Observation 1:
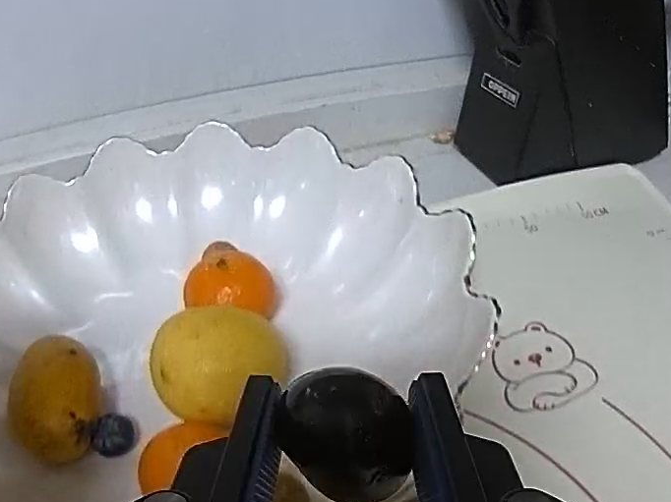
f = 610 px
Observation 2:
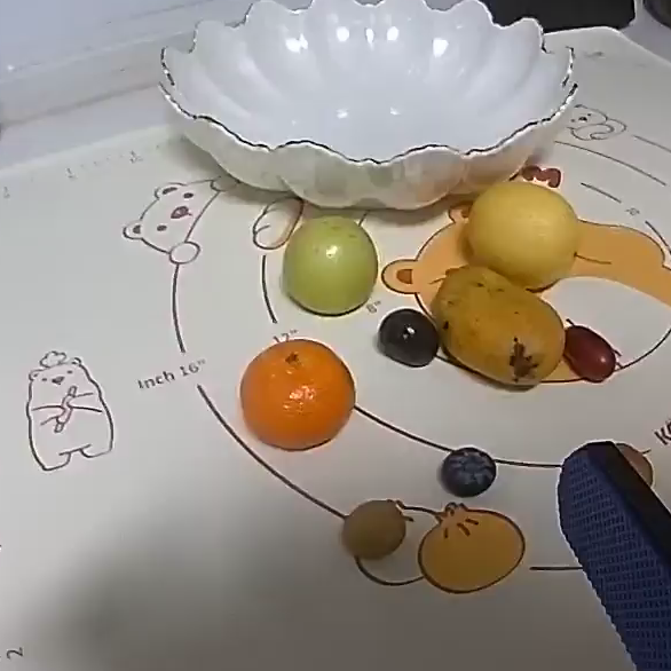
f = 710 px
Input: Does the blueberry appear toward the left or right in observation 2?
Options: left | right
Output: right
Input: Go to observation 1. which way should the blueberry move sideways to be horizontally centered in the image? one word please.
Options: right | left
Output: right
